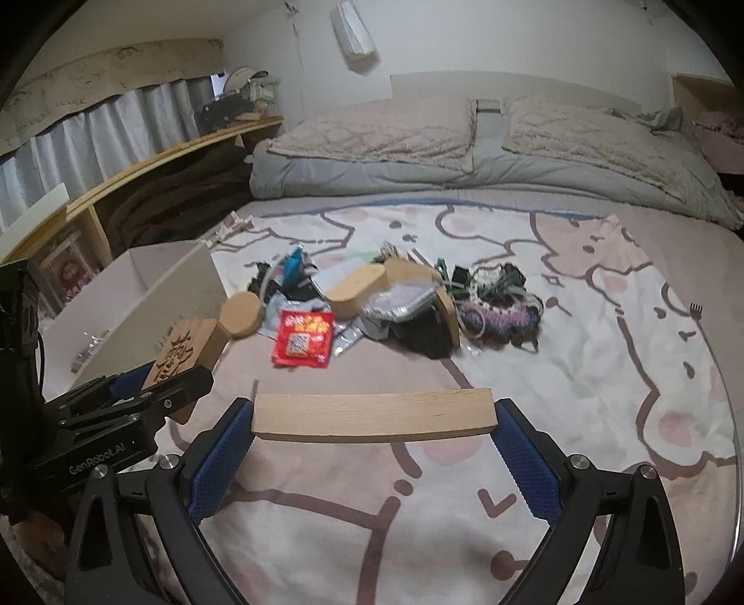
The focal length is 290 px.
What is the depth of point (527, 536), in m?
0.13
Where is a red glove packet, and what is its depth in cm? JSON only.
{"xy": [306, 332], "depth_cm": 31.0}
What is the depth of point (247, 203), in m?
0.93
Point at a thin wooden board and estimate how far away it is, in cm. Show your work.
Position in the image: (440, 414)
Endpoints: (373, 394), (374, 442)
Size in the image = √((374 - 373)² + (442 - 394)²) = 48 px
Real size ≈ 1.8 cm
Distance from the camera = focal length × real size / size in the image = 290 × 1.8 / 48 = 10.9 cm
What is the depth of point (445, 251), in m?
0.44
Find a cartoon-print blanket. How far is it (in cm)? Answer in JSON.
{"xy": [430, 521], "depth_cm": 15.7}
